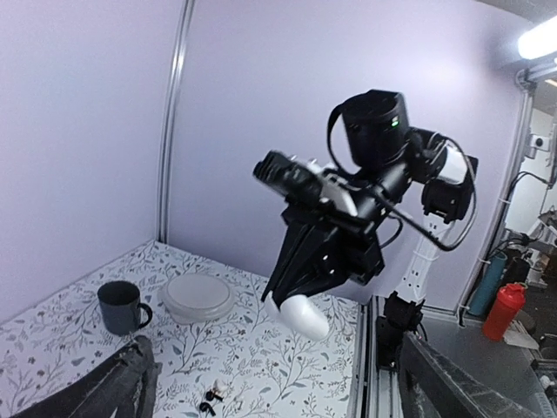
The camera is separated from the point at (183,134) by 0.90 m.
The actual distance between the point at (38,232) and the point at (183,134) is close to 0.53 m.
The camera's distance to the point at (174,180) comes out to 0.95 m.
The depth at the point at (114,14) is 0.55 m.
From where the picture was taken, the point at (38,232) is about 0.52 m away.
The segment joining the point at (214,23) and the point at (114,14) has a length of 0.33 m.
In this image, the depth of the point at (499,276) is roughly 0.71 m.
